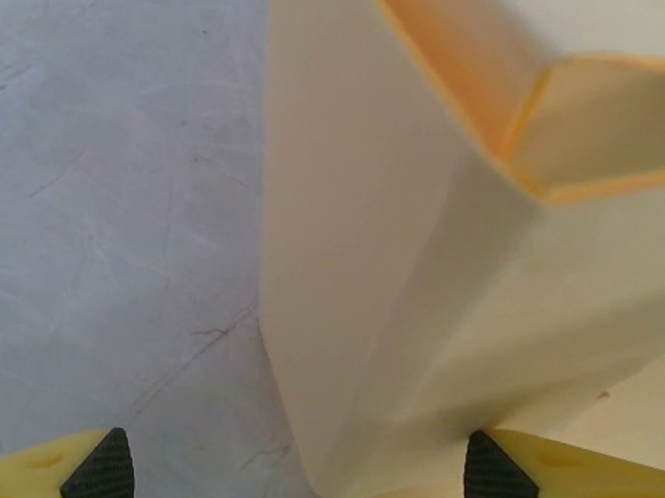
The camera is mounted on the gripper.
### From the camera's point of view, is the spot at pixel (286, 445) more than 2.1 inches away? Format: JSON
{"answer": true}

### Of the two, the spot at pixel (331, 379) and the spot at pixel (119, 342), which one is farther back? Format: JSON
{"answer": "spot at pixel (119, 342)"}

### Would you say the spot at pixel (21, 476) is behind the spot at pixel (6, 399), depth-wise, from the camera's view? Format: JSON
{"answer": false}

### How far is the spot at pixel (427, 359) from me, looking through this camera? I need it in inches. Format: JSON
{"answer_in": 2.6}

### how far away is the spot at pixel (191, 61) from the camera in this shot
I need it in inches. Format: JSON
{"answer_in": 5.9}

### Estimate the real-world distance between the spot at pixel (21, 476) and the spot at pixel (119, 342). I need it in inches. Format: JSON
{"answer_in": 2.2}

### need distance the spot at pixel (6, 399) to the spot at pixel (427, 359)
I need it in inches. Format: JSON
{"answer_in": 3.7}

